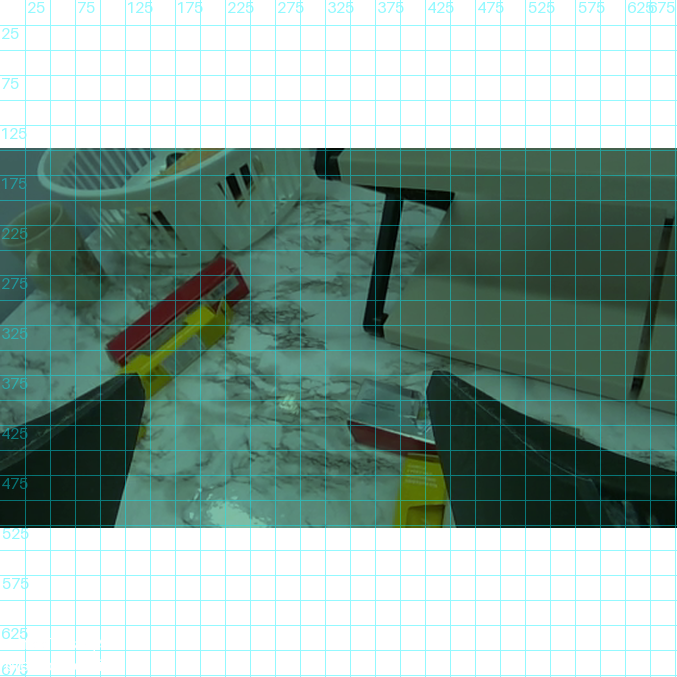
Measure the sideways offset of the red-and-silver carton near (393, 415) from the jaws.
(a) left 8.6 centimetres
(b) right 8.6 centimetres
b
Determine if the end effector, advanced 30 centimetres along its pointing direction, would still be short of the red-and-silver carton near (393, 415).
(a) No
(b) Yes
a
